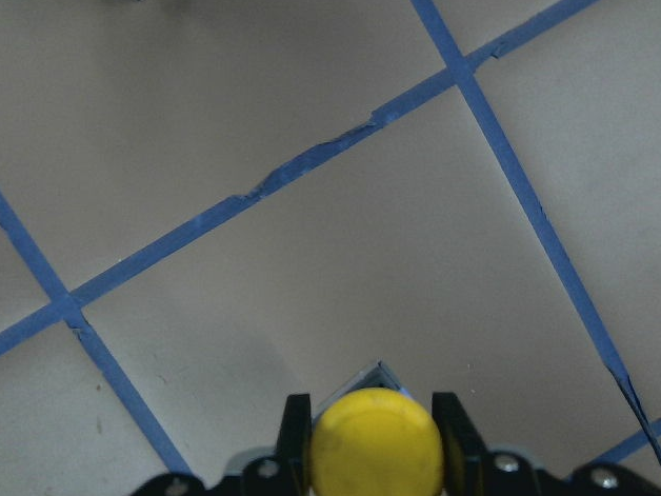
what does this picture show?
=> a gripper holds something round and yellow above a pale surface marked with crossing lines of blue tape.
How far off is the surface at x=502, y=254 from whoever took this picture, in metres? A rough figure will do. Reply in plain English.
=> The depth is 0.27 m.
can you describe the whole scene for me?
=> the view looks down on a dull, greyish surface with strips of blue tape crossing to form a grid, and some of the tape is wrinkled or torn. at the bottom, dark gripper parts sit either side of a round yellow object, with the corner of something angular poking out behind it. the lighting is fairly dim.
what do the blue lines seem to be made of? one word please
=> tape
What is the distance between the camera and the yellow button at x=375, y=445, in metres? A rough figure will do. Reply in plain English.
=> It's roughly 0.13 m from the lens.
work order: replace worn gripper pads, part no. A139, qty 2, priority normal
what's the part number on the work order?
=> it's A139
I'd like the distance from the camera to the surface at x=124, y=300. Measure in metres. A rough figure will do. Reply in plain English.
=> Somewhere near 0.26 m.
